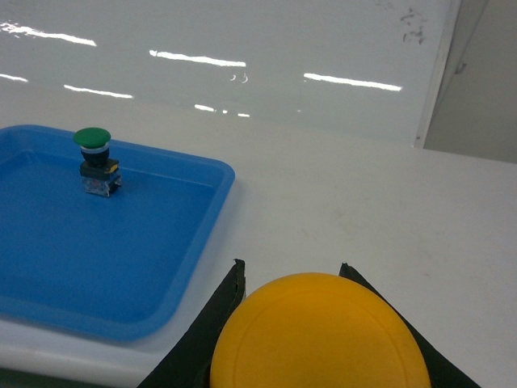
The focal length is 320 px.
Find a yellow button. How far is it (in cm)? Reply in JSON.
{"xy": [311, 331], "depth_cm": 6.3}
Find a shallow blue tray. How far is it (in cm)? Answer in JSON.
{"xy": [98, 266], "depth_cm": 31.3}
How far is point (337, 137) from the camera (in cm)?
62.1
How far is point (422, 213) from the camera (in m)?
0.456
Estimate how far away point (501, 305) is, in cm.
34.2
